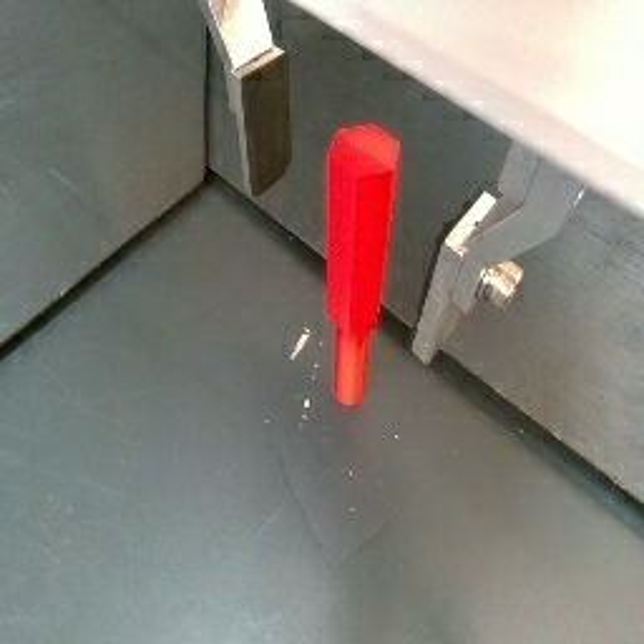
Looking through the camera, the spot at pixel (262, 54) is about 0.140m away.
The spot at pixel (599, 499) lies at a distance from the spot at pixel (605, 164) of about 0.150m.
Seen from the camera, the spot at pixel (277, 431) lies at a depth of 0.185m.
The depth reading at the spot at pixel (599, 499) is 0.167m.
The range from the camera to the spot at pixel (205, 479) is 0.175m.
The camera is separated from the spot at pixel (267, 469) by 0.177m.
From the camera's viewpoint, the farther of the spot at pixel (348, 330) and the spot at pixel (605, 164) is the spot at pixel (348, 330).
